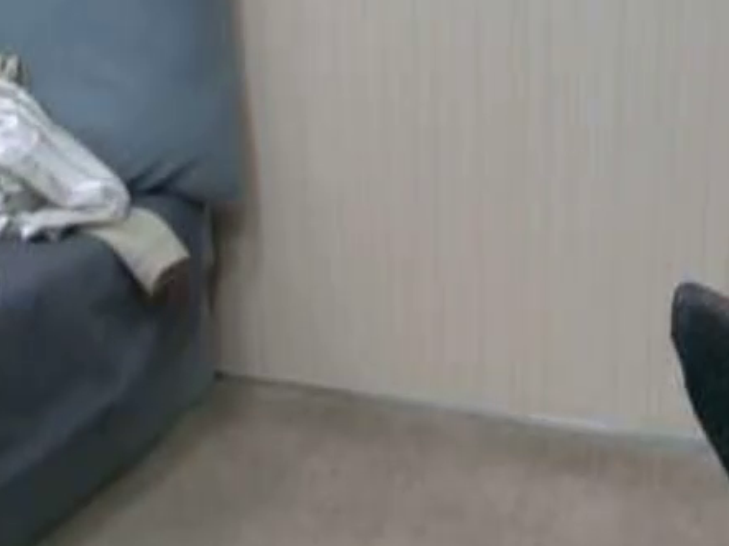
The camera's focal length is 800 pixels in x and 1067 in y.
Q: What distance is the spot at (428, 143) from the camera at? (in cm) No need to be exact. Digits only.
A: 117
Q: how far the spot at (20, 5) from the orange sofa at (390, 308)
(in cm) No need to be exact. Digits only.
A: not in frame
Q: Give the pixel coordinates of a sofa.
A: (60, 388)
